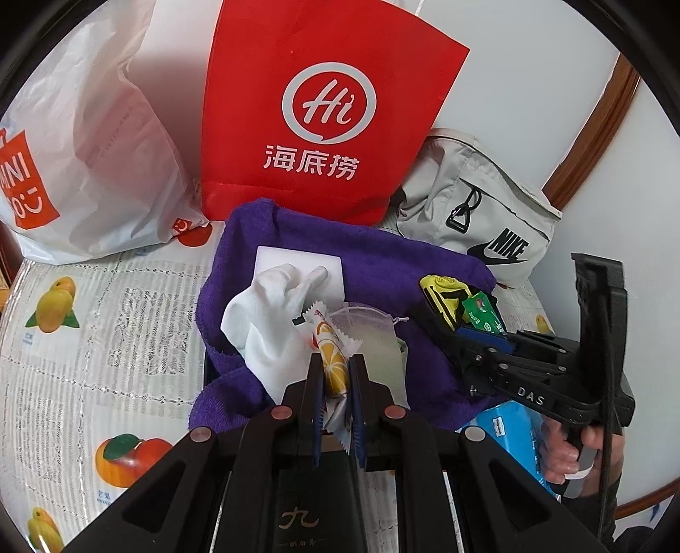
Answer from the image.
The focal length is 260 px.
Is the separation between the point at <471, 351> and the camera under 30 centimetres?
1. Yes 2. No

1

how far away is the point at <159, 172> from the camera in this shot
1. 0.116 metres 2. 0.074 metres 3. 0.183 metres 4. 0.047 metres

3

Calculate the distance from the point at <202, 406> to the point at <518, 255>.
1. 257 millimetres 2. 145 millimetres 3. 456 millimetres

3

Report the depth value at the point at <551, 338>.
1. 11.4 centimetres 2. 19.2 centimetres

2

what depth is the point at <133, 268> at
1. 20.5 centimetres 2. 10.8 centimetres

1

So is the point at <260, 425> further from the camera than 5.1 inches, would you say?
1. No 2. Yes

1

